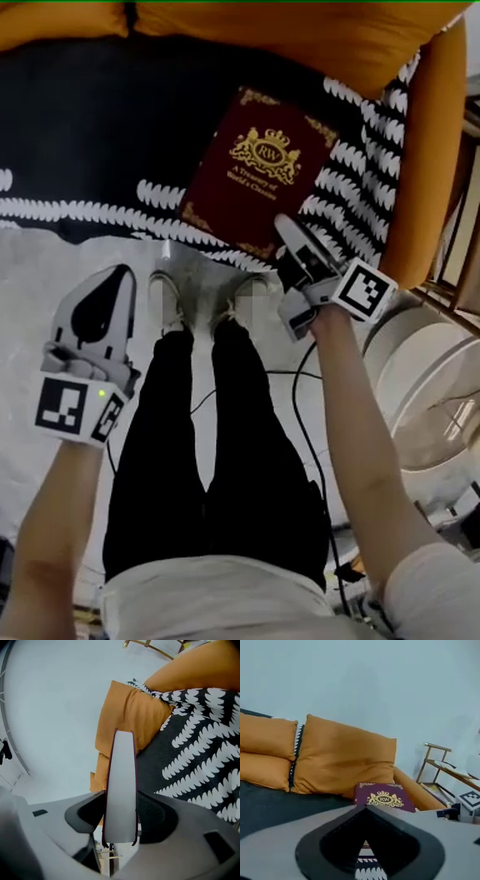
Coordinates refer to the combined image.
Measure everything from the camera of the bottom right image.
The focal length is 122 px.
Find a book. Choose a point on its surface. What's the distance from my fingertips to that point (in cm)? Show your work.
Where the fingertips would meet: at (373, 800), depth ~ 11.0 cm
Book: at (384, 798), depth ~ 32.5 cm
Ahead = object depth - fingertip depth = 32.5 - 11.0 = 21.5 cm
Right of the fingertips ~ 4.7 cm
Down from the fingertips ~ 9.9 cm
Straight-line distance = sqrt(ahead**2 + right**2 + down**2) = sqrt(21.5**2 + 4.7**2 + 9.9**2) = 24.1 cm
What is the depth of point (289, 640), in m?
0.516
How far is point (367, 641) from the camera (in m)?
0.656
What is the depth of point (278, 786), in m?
0.448
